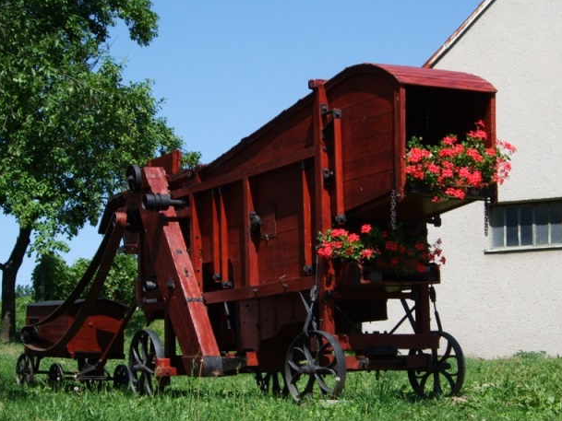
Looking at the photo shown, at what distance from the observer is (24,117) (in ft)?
48.3

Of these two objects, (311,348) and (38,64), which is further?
(38,64)

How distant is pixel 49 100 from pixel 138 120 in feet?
56.1

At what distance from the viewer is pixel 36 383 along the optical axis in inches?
613

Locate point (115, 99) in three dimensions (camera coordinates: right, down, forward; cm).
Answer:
(-261, -175, 1635)

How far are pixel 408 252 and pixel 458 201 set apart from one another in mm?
820

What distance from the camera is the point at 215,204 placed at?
41.3 ft

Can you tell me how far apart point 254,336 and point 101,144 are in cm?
1326

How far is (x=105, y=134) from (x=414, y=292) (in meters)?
7.23

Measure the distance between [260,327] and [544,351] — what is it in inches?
424

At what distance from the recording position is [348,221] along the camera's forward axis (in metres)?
10.8

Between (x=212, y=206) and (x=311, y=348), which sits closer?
(x=311, y=348)

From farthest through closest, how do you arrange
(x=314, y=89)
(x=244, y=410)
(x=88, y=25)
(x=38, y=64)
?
(x=88, y=25)
(x=38, y=64)
(x=314, y=89)
(x=244, y=410)

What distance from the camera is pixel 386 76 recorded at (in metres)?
10.1

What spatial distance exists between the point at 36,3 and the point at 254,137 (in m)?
4.05

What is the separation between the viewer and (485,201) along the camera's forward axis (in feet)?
34.6

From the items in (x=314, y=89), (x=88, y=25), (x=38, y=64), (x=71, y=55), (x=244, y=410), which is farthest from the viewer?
(x=88, y=25)

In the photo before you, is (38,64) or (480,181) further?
(38,64)

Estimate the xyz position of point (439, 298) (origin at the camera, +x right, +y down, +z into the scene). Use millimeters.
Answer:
(3465, 1914, 22563)

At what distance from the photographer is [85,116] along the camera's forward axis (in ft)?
53.1

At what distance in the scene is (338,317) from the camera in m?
12.0

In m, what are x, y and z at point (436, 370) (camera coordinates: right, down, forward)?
(1.69, 1.75, 11.28)

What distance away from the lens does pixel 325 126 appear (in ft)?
35.5
